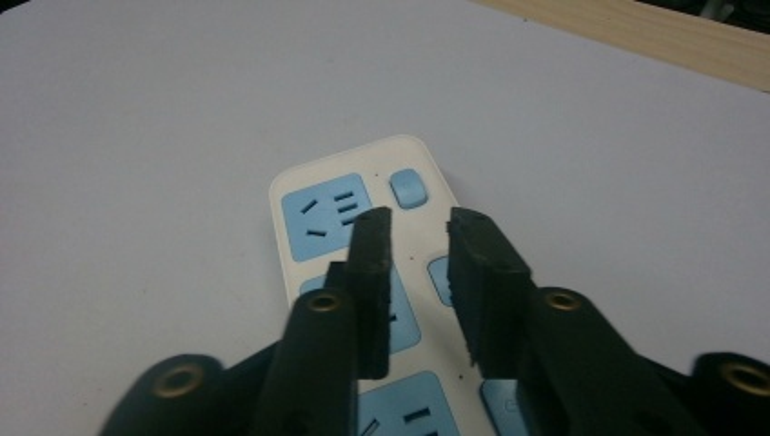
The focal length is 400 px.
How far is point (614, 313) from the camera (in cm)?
14.6
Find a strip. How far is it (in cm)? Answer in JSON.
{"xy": [329, 218], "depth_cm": 15.2}
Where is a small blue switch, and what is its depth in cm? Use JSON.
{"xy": [409, 188], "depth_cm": 15.4}
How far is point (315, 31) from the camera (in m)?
0.286
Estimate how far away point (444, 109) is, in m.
0.221
